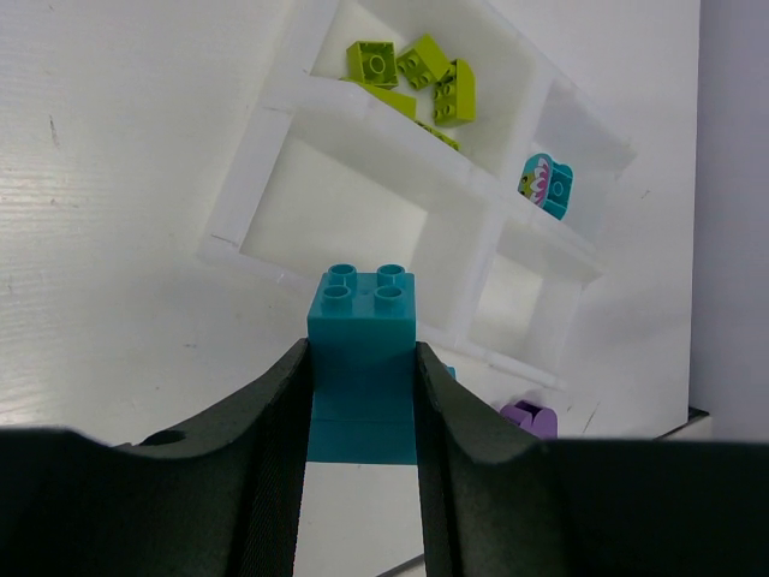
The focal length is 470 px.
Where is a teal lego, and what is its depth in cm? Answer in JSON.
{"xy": [362, 319], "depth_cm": 13.5}
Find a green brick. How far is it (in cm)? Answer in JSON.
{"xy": [369, 59], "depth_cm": 34.8}
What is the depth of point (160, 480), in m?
0.047
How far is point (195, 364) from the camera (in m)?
0.326
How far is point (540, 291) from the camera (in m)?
0.494
